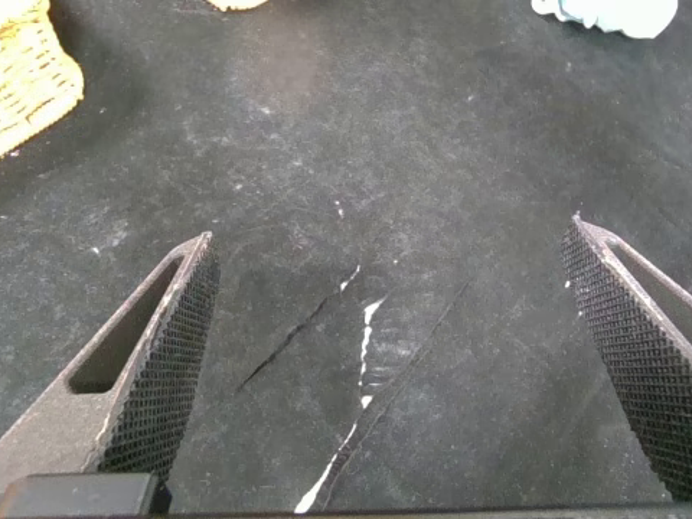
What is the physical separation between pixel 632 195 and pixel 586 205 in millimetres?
42

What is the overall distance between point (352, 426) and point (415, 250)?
0.100 meters

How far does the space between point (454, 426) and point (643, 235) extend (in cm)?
18.8

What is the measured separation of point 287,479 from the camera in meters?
0.202

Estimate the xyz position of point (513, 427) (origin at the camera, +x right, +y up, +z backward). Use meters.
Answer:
(0.085, -0.085, -0.233)

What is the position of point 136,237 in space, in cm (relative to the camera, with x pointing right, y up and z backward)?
(-10.3, 1.1, -23.0)

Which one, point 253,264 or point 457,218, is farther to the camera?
point 457,218

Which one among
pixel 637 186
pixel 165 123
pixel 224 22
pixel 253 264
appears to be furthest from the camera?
pixel 637 186

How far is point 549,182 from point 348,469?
0.217 meters

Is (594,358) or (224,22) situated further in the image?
(224,22)

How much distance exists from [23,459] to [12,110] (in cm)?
21.9

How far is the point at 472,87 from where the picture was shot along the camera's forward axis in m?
0.319

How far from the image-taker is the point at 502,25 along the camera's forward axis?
0.352 m

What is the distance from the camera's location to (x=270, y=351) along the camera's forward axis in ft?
0.729

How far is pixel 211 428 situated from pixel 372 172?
16.2 centimetres

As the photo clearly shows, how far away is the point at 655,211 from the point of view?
31.2 cm

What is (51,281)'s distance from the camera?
21.4 centimetres

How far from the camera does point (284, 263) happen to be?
24.1 centimetres

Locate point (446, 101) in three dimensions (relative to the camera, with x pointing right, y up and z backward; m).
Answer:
(0.067, 0.106, -0.309)

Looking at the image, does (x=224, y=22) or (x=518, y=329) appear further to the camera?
(x=224, y=22)

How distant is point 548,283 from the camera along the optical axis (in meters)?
0.271

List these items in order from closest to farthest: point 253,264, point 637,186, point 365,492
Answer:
point 365,492 < point 253,264 < point 637,186

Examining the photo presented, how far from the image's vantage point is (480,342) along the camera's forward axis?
0.810ft
